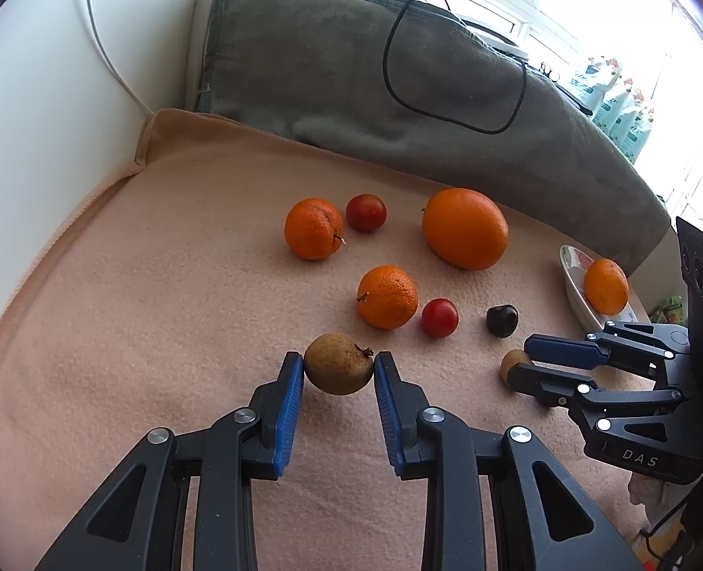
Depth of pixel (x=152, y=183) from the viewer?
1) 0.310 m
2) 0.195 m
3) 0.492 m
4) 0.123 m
2
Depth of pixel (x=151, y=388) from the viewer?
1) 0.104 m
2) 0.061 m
1
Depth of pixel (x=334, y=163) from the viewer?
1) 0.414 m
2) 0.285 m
2
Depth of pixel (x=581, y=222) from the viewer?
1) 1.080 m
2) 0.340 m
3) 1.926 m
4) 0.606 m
2
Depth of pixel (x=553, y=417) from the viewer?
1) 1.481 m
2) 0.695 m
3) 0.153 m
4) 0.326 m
3
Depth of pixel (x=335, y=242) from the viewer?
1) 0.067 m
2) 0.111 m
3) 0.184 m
3
